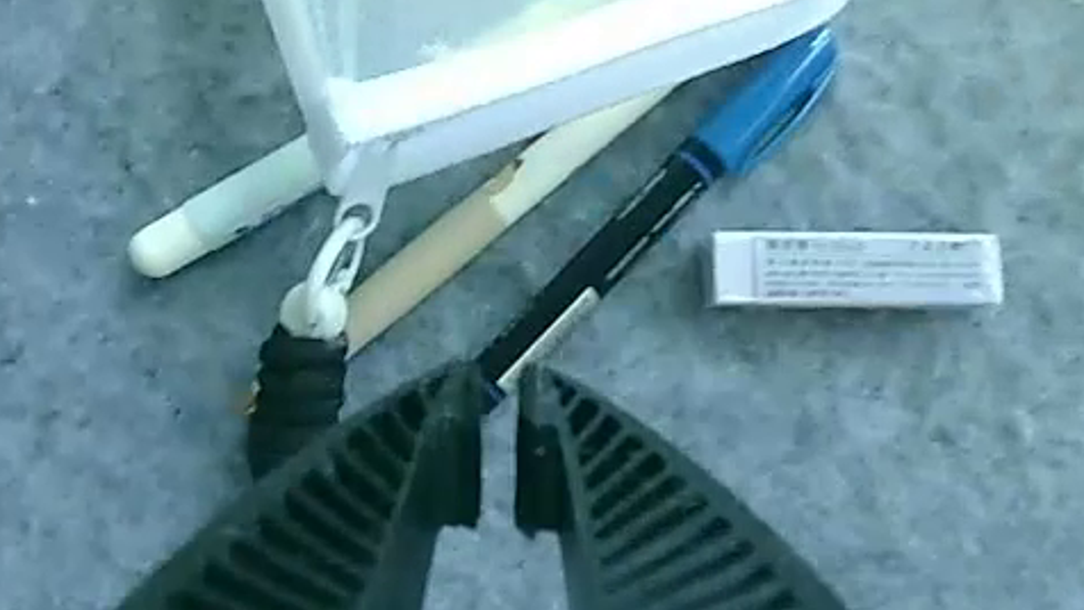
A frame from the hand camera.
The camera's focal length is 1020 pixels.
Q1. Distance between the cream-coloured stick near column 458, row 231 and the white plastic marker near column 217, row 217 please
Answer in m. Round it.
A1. 0.05

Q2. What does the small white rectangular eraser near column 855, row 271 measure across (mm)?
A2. 15

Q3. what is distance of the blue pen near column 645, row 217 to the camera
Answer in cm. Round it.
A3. 22

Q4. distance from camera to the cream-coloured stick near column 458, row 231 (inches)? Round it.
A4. 8

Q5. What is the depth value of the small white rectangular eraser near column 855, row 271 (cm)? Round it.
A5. 21

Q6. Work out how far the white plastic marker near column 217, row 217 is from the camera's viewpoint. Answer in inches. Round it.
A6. 8

